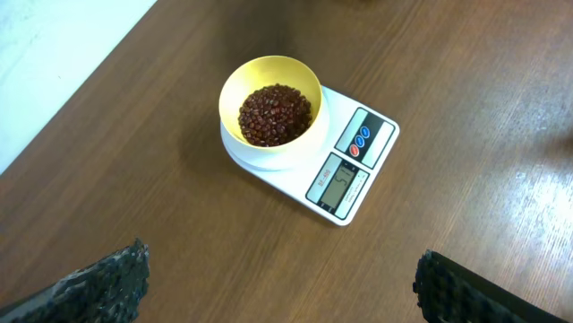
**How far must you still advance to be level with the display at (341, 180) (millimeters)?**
About 243 millimeters

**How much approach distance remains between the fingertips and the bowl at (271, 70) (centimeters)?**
About 30.2 centimeters

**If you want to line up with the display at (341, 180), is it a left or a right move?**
Right

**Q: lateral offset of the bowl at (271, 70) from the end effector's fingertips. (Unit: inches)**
Left by 0.8 inches

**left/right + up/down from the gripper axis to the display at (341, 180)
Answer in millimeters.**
Right by 67 millimeters, then down by 107 millimeters

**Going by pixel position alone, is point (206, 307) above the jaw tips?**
No

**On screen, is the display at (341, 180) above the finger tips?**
Yes

